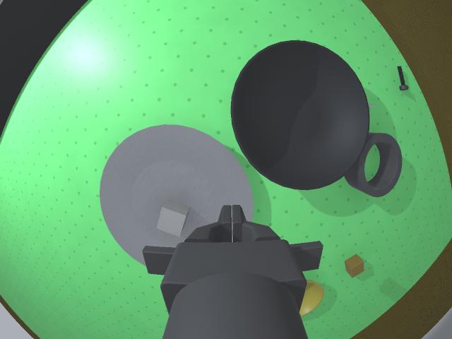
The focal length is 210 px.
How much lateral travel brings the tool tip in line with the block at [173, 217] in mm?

Left 78 millimeters

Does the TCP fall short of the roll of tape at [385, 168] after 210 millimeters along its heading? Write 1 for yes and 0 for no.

0

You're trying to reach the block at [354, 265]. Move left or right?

Right

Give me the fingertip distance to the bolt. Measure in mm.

400 millimeters

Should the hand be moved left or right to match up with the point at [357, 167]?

Right

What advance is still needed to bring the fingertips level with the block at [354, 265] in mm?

127 millimeters

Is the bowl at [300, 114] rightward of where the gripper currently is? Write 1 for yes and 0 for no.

1

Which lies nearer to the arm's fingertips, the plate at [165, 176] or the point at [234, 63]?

The plate at [165, 176]

